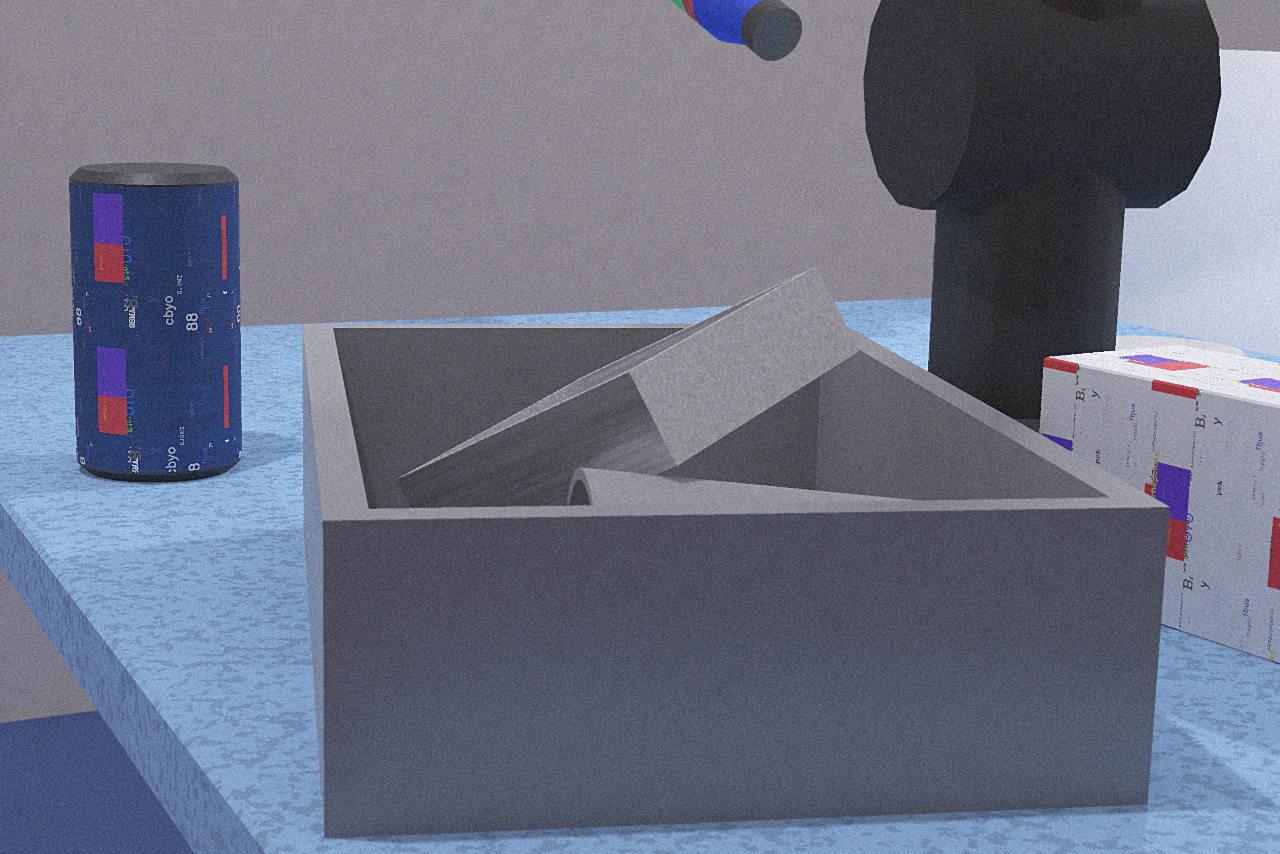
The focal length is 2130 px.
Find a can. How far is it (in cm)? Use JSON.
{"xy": [156, 320], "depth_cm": 82.8}
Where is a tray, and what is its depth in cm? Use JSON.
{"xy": [647, 403], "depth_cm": 54.7}
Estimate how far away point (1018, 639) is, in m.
0.51
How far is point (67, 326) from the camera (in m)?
3.07
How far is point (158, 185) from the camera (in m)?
0.82
